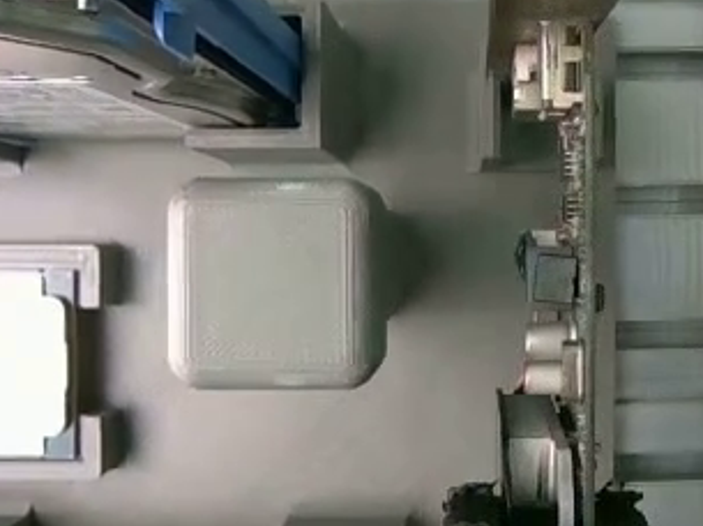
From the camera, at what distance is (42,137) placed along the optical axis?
270 millimetres

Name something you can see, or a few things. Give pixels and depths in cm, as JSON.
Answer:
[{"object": "gpu", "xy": [558, 319], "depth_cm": 15.3}]

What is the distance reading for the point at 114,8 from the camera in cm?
13.0

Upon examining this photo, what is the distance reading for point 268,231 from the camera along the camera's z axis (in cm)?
12.5

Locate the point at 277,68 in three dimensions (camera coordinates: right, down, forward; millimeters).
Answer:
(-16, -44, 209)

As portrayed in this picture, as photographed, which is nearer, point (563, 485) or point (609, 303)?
point (563, 485)

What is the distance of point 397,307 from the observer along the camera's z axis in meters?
0.264

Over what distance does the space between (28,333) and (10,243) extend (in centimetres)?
3.1

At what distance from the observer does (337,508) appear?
26.8cm

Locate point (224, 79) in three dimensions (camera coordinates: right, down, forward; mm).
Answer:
(-24, -36, 183)

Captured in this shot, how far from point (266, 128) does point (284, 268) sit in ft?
0.363

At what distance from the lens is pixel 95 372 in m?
0.276

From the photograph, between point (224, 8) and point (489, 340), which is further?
point (489, 340)

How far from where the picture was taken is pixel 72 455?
265 millimetres

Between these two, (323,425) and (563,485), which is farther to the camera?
(323,425)

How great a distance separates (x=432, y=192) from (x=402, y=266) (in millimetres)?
23

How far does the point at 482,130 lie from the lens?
0.224 metres

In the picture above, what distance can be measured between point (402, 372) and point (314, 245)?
145mm
